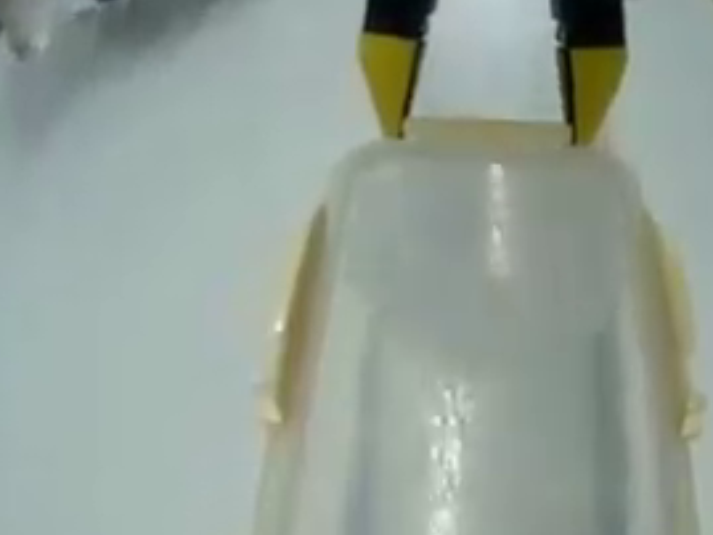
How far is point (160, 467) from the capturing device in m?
0.252

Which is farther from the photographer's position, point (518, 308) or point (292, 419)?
point (518, 308)

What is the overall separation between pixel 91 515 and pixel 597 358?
0.251 metres

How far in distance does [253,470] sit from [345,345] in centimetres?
8.1

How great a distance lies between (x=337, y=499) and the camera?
0.577 ft

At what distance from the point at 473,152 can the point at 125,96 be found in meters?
0.429

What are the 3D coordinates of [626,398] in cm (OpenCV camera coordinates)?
(9.5, 4.4, 17.7)

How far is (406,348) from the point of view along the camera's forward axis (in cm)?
20.0

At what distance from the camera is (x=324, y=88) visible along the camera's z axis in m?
0.410

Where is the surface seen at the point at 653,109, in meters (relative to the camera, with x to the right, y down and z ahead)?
(0.191, -0.119, 0.336)

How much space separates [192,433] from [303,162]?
0.181 metres

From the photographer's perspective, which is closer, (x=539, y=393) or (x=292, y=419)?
(x=292, y=419)

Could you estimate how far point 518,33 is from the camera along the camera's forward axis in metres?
0.418

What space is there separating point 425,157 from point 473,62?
9.61 inches

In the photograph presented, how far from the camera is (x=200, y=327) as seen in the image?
0.297 meters

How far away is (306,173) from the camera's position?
0.352 m

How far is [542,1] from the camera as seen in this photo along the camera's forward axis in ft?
1.486

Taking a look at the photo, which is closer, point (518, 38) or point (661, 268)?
point (661, 268)

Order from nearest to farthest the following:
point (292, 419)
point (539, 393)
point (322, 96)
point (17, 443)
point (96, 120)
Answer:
point (292, 419) < point (539, 393) < point (17, 443) < point (322, 96) < point (96, 120)

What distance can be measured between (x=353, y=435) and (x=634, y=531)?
10.2 cm

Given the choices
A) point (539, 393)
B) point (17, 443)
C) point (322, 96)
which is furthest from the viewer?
point (322, 96)

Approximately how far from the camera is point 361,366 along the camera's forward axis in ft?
0.658

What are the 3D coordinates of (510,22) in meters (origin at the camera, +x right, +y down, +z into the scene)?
(0.114, -0.213, 0.431)
